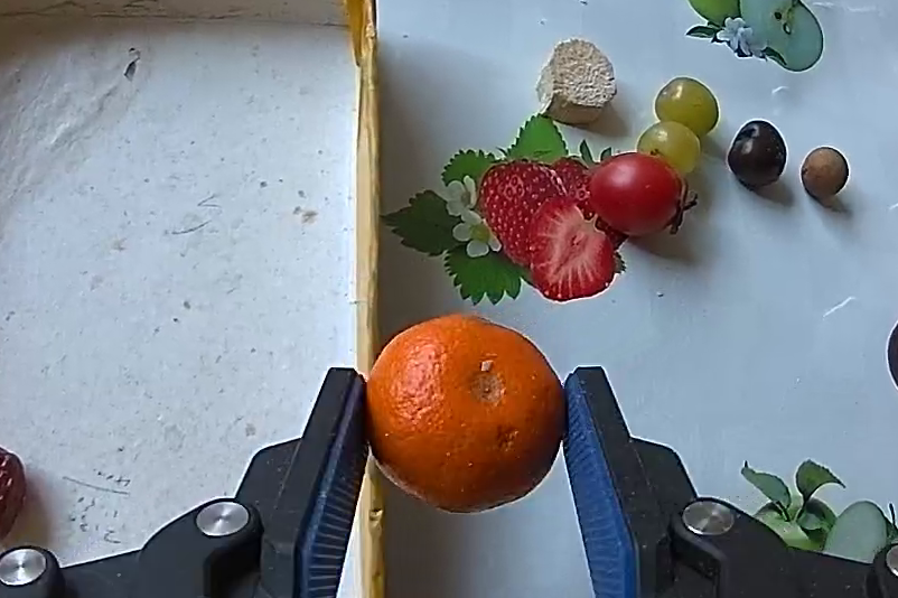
- For someone standing across from the camera and looking straight back at it, is the cherry tomato at (635, 195) to the left or right of the small brown fruit at (825, 173)?
= right
- Suppose the image were accidentally flipped top-to-bottom. On which side of centre would the small brown fruit at (825, 173) then be, right or left?
= right
